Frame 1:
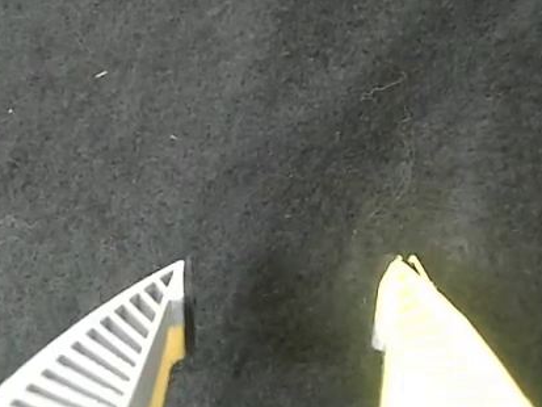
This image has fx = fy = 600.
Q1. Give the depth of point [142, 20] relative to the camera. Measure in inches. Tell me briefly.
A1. 6.0 in, roughly.

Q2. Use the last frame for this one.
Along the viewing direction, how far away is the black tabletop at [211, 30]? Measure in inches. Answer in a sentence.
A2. That's 5.9 in.

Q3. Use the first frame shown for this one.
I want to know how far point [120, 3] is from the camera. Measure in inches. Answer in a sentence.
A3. I'd estimate 6.0 in.

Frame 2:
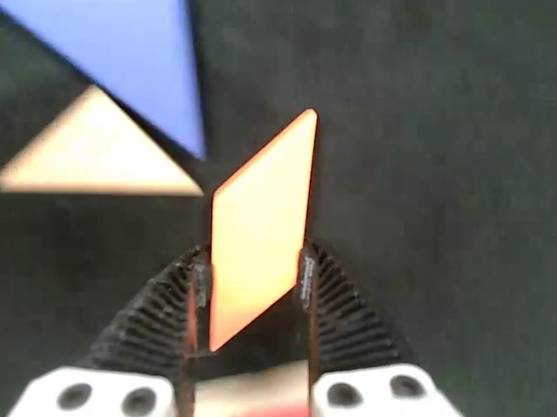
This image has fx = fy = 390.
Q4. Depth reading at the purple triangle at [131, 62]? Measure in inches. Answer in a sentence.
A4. It's 4.0 in away.

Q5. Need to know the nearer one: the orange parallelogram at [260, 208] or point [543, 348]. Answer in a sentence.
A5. Pretty sure it's the orange parallelogram at [260, 208].

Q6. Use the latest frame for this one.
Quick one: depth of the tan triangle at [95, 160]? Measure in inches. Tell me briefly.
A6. Approximately 4.4 in.

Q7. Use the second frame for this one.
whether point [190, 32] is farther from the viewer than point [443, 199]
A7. No.

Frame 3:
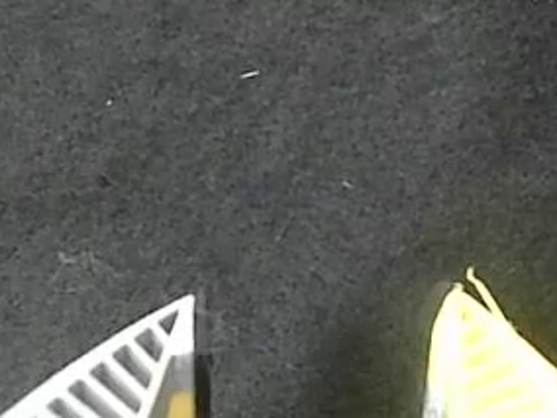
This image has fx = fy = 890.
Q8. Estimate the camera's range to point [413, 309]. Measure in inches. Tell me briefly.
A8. Around 5.7 in.

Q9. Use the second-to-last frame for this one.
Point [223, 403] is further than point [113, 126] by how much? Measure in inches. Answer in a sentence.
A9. Depth difference is 1.5 in.

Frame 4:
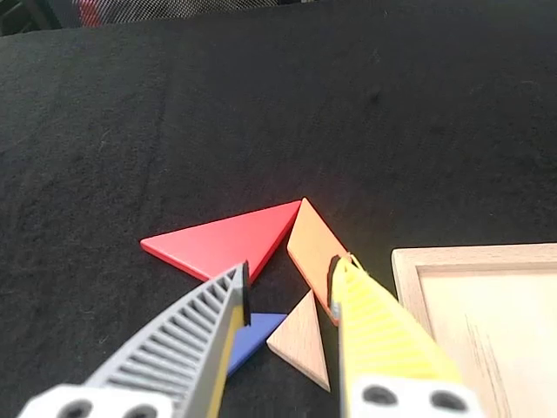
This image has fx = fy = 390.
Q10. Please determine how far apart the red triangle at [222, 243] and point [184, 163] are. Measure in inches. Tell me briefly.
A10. About 3.0 in, straight-line.

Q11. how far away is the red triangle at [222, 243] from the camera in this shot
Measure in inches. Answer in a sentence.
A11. It's 8.2 in away.

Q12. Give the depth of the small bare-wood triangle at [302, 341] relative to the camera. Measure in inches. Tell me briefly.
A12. Somewhere near 7.0 in.

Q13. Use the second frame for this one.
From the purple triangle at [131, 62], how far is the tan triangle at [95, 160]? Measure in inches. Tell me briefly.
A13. ~1.2 in

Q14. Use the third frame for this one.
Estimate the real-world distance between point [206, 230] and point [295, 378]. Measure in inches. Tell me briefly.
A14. About 1.1 in.

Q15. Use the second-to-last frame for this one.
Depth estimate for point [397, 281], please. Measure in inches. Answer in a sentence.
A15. Its depth is about 5.8 in.

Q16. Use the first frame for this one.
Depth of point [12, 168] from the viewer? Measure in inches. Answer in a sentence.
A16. It's about 5.9 in away.

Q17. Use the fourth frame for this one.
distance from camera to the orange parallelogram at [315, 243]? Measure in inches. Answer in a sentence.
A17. The orange parallelogram at [315, 243] sits about 8.1 in away.

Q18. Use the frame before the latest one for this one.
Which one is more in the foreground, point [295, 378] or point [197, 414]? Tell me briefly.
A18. Point [197, 414], it seems.

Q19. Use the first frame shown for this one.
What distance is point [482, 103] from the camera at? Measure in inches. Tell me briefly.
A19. 5.6 in from the camera.

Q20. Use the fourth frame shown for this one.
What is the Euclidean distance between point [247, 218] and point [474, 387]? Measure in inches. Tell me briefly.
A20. Best guess: 5.1 in.

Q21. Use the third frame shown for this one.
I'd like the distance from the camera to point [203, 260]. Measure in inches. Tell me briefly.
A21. Looks like 6.0 in.

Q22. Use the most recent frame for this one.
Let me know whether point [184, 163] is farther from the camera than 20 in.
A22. No.

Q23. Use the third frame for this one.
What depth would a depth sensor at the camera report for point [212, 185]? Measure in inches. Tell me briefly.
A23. About 6.1 in from the camera.

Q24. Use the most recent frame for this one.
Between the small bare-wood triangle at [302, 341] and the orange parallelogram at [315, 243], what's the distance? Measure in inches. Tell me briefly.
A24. Best guess: 2.0 in.

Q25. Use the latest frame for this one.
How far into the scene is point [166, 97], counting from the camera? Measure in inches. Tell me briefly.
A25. Roughly 12.3 in.

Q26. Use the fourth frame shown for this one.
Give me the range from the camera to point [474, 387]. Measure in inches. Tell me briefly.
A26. Close to 6.5 in.

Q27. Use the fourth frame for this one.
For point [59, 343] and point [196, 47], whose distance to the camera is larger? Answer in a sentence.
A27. It would be point [196, 47].

